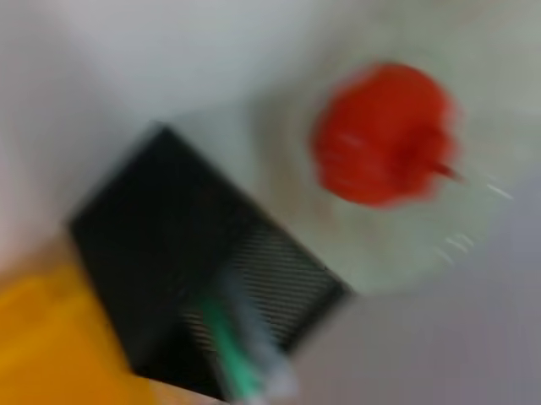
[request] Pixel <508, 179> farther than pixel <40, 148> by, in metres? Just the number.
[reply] 0.14
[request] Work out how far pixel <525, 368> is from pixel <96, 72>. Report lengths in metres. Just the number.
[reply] 0.31
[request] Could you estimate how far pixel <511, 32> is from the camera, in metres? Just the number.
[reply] 0.31
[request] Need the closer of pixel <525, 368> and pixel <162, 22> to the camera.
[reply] pixel <162, 22>
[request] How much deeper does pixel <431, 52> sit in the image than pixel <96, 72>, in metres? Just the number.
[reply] 0.09
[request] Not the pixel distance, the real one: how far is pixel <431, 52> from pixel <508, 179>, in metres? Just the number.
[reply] 0.11
